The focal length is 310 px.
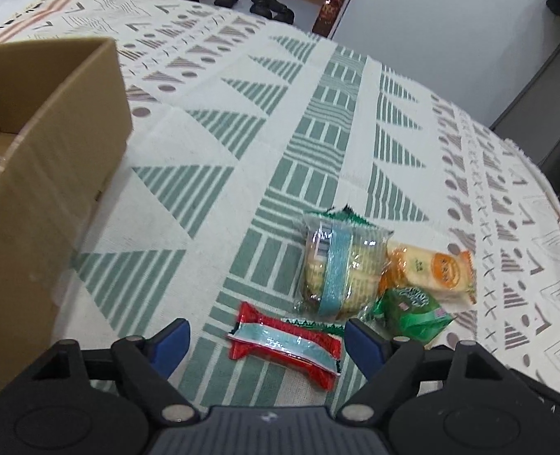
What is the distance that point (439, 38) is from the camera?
106.6 centimetres

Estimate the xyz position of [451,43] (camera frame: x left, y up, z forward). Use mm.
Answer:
(-793, 863, 1058)

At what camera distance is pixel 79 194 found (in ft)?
0.453

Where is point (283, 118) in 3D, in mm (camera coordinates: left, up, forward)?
(-4, 110, 296)

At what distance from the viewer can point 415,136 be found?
353 millimetres

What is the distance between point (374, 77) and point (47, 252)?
18.21 inches

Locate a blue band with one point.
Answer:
(336, 263)

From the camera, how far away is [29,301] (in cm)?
10.1

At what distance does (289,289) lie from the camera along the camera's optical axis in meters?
0.195

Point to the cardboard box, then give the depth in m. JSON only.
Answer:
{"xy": [45, 173], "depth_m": 0.103}

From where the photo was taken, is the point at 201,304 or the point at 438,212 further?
the point at 438,212

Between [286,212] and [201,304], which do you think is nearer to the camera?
[201,304]

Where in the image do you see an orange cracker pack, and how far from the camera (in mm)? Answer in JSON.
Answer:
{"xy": [431, 270], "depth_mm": 214}

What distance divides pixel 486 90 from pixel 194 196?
1577mm

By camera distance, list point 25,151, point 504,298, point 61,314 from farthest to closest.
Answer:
point 504,298, point 61,314, point 25,151

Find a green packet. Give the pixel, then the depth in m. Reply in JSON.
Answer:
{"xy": [411, 312], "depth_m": 0.169}

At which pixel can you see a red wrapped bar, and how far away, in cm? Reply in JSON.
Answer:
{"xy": [285, 344], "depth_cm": 15.8}

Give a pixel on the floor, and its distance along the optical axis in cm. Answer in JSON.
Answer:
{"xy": [245, 6], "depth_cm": 156.9}

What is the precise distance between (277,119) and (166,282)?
19.4cm

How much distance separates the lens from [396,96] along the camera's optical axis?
401mm

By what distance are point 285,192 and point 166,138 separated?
0.358 ft

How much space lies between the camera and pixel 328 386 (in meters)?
0.159

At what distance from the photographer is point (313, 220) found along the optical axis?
195 mm
